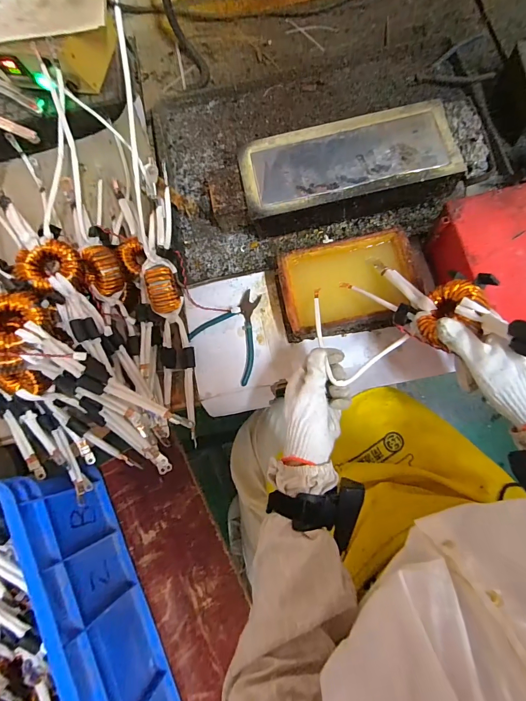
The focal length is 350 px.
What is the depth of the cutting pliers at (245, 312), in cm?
56.7
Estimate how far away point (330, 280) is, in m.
0.511
